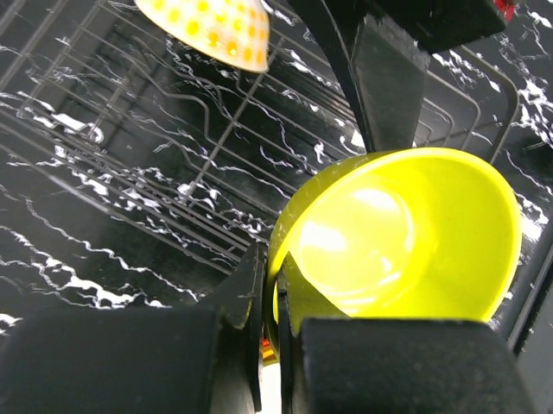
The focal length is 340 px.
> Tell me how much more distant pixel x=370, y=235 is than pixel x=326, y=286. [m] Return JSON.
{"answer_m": 0.080}
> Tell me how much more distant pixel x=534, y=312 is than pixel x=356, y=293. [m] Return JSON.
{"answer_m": 0.224}
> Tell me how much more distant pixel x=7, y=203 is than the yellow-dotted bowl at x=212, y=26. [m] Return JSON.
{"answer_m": 0.075}
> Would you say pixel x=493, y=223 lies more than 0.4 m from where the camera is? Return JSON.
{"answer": false}
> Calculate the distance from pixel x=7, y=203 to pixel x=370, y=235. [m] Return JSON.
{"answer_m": 0.346}
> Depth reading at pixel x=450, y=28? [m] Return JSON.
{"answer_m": 0.159}
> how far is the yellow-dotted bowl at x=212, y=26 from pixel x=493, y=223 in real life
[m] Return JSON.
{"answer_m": 0.228}
